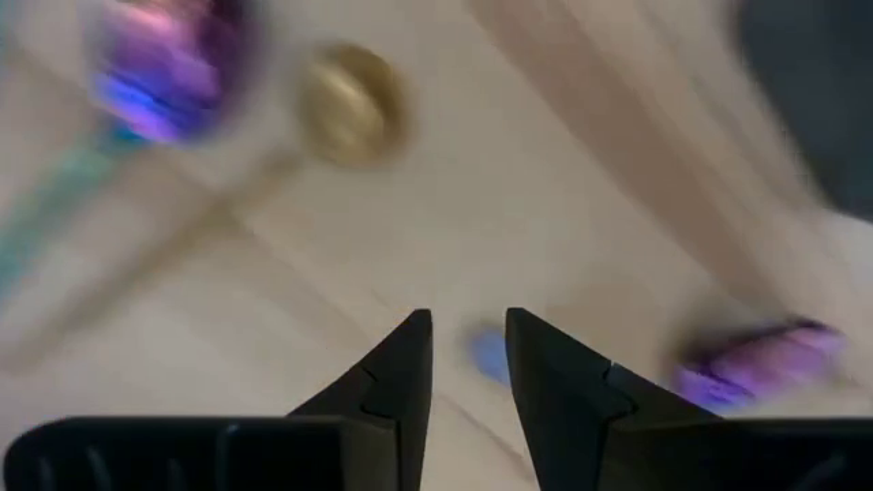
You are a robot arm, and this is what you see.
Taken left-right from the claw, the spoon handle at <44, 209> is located 14.2 cm to the left.
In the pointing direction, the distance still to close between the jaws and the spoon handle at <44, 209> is 4.7 cm.
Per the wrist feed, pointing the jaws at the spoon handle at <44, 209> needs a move up.
